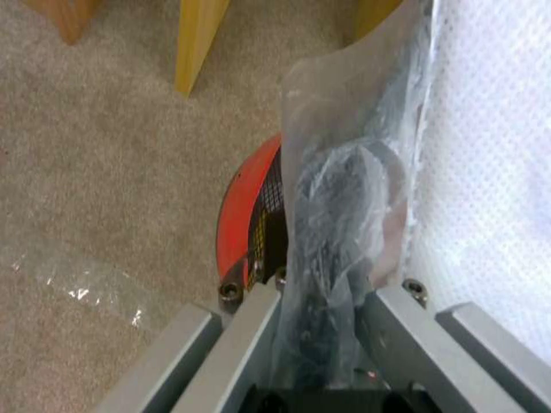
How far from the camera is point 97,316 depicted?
329mm

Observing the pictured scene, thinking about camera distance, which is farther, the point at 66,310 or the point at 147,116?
the point at 147,116

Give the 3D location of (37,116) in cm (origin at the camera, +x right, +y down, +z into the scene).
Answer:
(-30.2, -8.6, 35.7)

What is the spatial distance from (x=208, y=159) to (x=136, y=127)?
104 millimetres

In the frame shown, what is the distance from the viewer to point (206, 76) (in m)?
0.459

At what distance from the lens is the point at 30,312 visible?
30.8cm

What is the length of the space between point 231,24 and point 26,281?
1.344 ft

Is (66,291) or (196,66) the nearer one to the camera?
(66,291)

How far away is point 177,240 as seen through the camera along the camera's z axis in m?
0.383

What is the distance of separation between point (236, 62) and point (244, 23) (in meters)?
0.070

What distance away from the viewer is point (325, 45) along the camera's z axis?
22.65 inches

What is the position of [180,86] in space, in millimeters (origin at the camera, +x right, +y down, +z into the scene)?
(-142, -137, 428)

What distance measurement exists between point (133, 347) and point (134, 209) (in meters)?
0.130

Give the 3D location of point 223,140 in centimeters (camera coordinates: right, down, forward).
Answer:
(-7.9, -7.8, 44.4)

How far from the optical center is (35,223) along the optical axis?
32.9 cm

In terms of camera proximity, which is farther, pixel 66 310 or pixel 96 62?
pixel 96 62

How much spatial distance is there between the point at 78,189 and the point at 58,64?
14.1 cm

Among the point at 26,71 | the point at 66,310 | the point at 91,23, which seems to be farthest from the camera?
the point at 91,23

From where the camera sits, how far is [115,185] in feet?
1.217

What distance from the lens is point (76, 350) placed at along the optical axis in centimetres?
31.5

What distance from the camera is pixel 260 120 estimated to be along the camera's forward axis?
18.79 inches

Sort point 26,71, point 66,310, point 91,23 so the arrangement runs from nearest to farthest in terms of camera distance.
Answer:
1. point 66,310
2. point 26,71
3. point 91,23

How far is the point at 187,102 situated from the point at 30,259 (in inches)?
9.82
